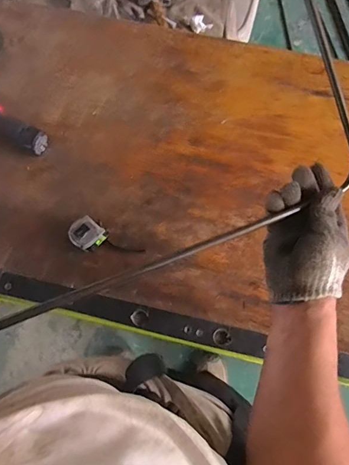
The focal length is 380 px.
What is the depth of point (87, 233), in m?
0.682
